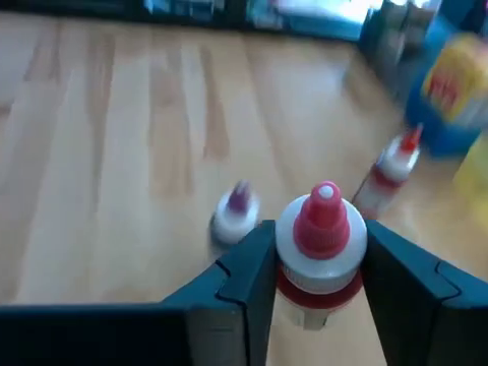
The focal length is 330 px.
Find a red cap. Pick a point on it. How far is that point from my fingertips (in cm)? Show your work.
Where the fingertips would meet: pixel (325, 238), depth ≈ 10.9 cm
Red cap: pixel (320, 230), depth ≈ 8.4 cm
Ahead = object depth − fingertip depth = 8.4 − 10.9 = -2.5 cm
Right of the fingertips ≈ -0.4 cm
Down from the fingertips ≈ -0.6 cm
Distance = √(ahead² + right² + down²) = √((-2.5)² + (-0.4)² + (-0.6)²) = 2.6 cm
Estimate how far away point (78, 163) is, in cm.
32.1
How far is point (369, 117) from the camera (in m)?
0.488
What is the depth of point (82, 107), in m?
0.369
